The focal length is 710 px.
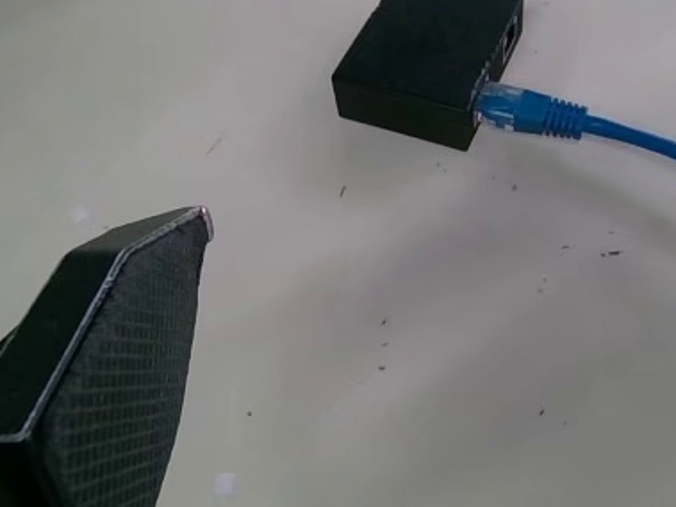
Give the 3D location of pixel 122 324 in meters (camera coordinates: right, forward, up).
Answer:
(-0.022, 0.074, -0.007)

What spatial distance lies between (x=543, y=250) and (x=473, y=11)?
0.081 m

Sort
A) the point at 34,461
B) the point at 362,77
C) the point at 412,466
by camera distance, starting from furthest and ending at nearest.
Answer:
1. the point at 362,77
2. the point at 412,466
3. the point at 34,461

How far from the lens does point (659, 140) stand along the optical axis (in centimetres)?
18.1

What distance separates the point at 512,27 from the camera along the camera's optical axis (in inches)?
8.21

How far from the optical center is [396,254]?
0.187 meters

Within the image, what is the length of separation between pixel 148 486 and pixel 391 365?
96 millimetres

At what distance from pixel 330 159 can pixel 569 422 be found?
0.103 m

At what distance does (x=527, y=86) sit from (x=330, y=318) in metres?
0.093

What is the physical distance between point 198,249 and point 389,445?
0.078m

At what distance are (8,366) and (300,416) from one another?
0.105 m

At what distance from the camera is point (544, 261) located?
0.176m

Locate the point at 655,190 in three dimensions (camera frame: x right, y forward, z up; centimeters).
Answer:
(8.3, 17.8, 1.6)

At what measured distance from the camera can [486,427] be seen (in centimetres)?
15.4

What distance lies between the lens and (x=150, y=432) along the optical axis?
8.0 cm

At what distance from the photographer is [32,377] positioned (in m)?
0.064

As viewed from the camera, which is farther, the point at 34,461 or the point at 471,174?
the point at 471,174

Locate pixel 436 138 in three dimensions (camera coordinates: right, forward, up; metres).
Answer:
(0.029, 0.203, 0.034)

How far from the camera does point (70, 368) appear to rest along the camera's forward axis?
65 millimetres

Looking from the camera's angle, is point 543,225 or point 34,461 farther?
point 543,225

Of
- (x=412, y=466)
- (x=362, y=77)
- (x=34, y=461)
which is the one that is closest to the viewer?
(x=34, y=461)

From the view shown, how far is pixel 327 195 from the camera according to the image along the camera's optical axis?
0.667ft
